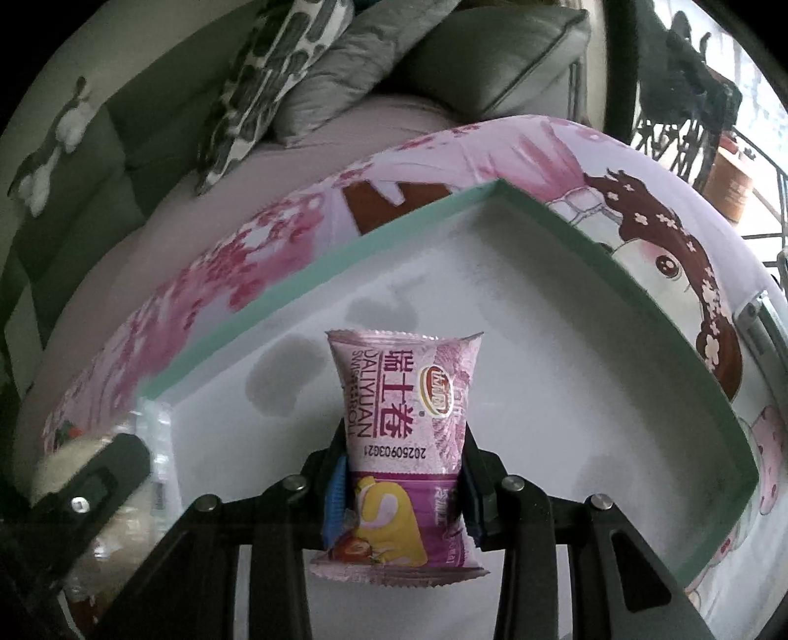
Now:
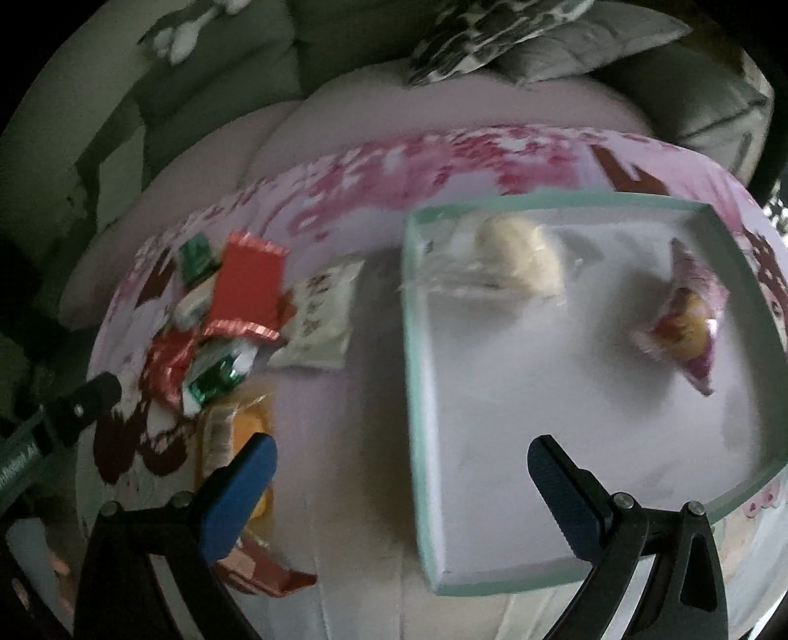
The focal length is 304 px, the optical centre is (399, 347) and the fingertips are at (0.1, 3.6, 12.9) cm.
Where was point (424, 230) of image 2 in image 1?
[164, 398]
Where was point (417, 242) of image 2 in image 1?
[157, 415]
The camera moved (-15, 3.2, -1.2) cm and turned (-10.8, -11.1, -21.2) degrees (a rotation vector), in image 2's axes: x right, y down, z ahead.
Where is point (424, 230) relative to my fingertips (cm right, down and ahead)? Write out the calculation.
In image 1: (164, 398)
Lens distortion: too large to triangulate
Estimated depth ≈ 19.1 cm
Right of the camera ≈ 1.6 cm
Down from the camera ≈ -7.8 cm
From the fingertips = (right, down, depth) - fingertips = (1.6, -7.8, 19.1) - (0.1, 3.6, 12.9) = (1.5, -11.4, 6.2) cm
Between the fingers? no
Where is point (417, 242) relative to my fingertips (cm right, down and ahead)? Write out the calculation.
In image 1: (157, 415)
Lens distortion: too large to triangulate
Estimated depth ≈ 18.3 cm
Right of the camera ≈ 1.1 cm
Down from the camera ≈ -6.6 cm
From the fingertips = (right, down, depth) - fingertips = (1.1, -6.6, 18.3) - (0.1, 3.6, 12.9) = (1.0, -10.2, 5.4) cm
Between the fingers? no
